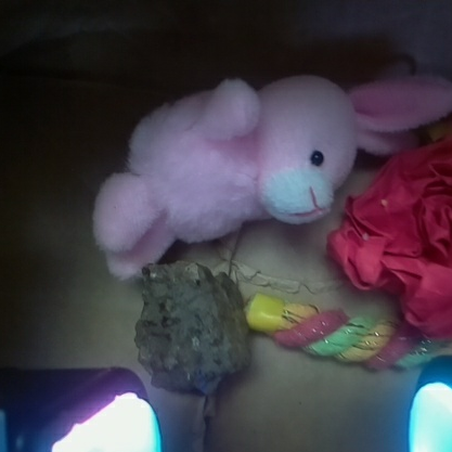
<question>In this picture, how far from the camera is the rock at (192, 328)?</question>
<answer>9.7 cm</answer>
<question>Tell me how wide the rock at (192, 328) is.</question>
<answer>3.3 cm</answer>
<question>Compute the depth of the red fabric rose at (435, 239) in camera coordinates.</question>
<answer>9.7 cm</answer>
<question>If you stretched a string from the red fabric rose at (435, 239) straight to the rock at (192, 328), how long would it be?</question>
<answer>7.1 cm</answer>
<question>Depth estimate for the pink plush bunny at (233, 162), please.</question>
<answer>8.9 cm</answer>
